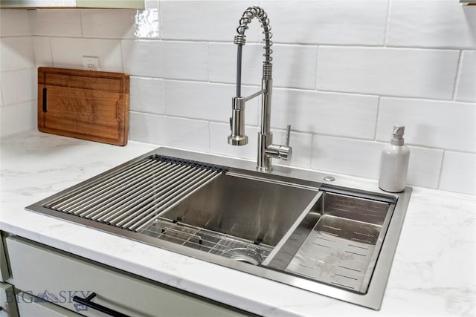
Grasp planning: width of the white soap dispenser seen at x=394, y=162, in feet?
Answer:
Side to side, the width of the white soap dispenser seen at x=394, y=162 is about 0.2 feet.
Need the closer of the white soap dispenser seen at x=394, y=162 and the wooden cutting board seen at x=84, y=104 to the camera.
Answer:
Of the white soap dispenser seen at x=394, y=162 and the wooden cutting board seen at x=84, y=104, the shallower in depth is the white soap dispenser.
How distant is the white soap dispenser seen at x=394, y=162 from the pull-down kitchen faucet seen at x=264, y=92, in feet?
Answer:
A string stretched from the pull-down kitchen faucet seen at x=264, y=92 to the white soap dispenser seen at x=394, y=162 would measure 1.2 feet.
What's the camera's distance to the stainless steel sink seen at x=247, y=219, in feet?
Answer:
The z-distance from the camera to the stainless steel sink seen at x=247, y=219 is 5.6 feet.
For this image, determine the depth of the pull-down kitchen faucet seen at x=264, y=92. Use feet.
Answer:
The distance from the camera to the pull-down kitchen faucet seen at x=264, y=92 is 5.3 feet.
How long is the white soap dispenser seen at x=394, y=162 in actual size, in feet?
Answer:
The real-world length of the white soap dispenser seen at x=394, y=162 comes to approximately 0.5 feet.
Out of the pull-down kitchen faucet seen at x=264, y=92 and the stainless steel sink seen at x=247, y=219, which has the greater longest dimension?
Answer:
Of the two objects, the pull-down kitchen faucet seen at x=264, y=92 and the stainless steel sink seen at x=247, y=219, the larger is the stainless steel sink.
